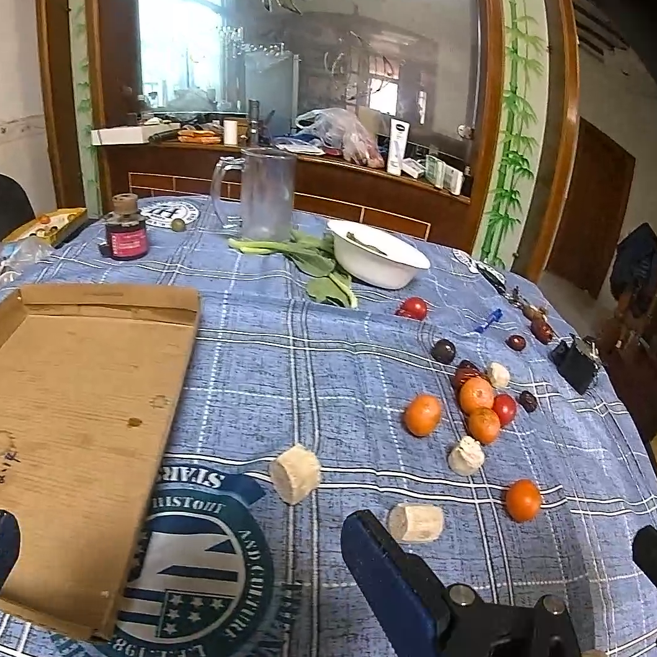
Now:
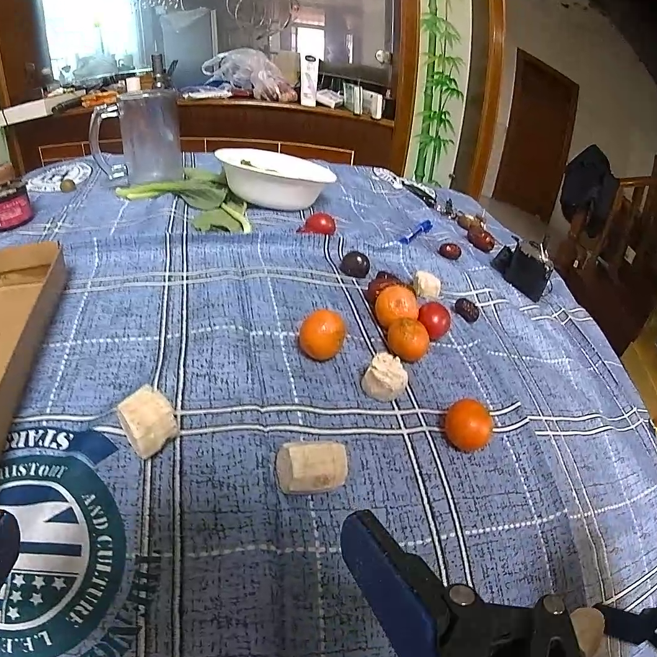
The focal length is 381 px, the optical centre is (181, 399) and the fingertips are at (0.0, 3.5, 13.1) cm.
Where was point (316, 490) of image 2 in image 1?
[417, 541]
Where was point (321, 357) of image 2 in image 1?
[419, 434]
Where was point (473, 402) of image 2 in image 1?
[528, 482]
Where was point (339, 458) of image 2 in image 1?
[437, 519]
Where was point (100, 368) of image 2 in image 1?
[243, 419]
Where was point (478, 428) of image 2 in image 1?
[530, 504]
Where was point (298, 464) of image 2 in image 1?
[411, 521]
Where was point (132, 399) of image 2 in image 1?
[288, 454]
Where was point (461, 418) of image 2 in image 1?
[519, 495]
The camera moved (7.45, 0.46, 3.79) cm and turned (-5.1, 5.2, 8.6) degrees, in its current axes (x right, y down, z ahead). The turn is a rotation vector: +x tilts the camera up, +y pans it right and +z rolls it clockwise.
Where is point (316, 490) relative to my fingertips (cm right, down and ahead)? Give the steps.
Match in image 1: (417, 541)
Lens distortion: too large to triangulate
Depth ≈ 17.1 cm
Right of the camera ≈ 6.5 cm
Down from the camera ≈ 4.4 cm
Offset = (right, down, depth) − fingertips = (6.5, 4.4, 17.1) − (0.0, 3.5, 13.1) = (6.5, 0.9, 4.0) cm
If I closed now, would that point be between the fingertips? no
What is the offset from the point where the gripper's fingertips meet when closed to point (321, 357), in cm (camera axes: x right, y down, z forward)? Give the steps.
Match in image 1: (419, 434)
Lens distortion: too large to triangulate
Depth ≈ 23.6 cm
Right of the camera ≈ 9.1 cm
Down from the camera ≈ -2.7 cm
Offset = (right, down, depth) − fingertips = (9.1, -2.7, 23.6) − (0.0, 3.5, 13.1) = (9.1, -6.2, 10.5) cm
If I closed now, would that point be between the fingertips? no
